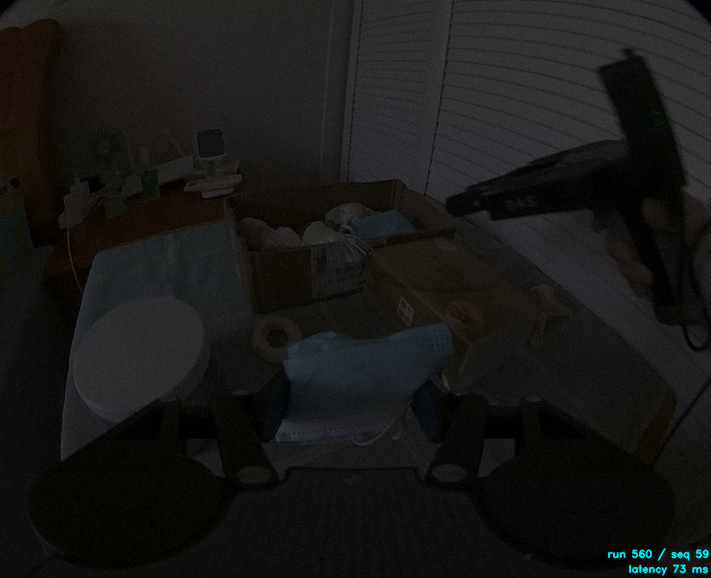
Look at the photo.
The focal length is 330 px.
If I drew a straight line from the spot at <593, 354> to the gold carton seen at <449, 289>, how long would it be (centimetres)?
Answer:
20.0
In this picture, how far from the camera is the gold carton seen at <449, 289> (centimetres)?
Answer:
25.1
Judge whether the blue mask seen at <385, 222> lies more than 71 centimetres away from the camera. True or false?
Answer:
false
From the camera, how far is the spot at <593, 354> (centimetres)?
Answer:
28.4
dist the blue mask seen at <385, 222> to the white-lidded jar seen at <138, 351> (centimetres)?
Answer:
26.1
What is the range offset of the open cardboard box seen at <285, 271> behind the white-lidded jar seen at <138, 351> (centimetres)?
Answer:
11.3
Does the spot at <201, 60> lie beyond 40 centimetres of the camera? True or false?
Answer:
true
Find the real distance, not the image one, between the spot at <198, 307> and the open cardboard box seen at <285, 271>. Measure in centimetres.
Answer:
10.1
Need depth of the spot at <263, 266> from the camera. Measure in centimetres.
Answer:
26.8
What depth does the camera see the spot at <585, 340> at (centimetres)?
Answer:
30.0
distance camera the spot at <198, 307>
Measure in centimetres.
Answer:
30.2
